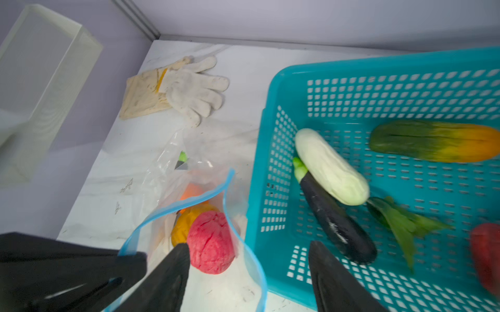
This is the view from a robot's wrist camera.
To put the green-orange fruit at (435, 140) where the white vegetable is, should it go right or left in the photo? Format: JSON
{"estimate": "left"}
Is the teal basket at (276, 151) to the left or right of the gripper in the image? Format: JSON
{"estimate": "right"}
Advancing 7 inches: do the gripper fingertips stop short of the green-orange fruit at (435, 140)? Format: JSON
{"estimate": false}
